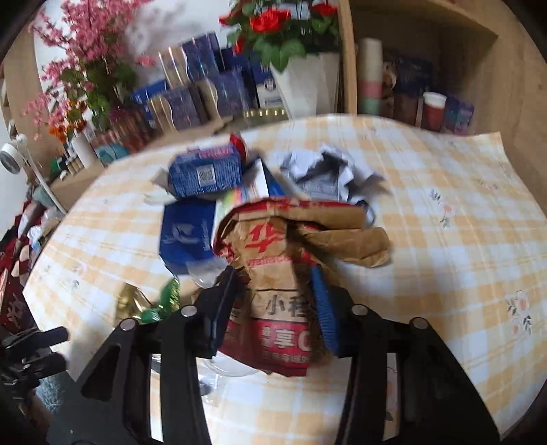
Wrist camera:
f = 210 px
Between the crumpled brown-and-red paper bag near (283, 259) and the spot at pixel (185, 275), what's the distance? 141 millimeters.
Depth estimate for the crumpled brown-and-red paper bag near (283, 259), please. 119 millimeters.
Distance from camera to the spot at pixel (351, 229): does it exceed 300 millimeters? No.
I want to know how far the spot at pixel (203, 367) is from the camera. 139 millimeters.
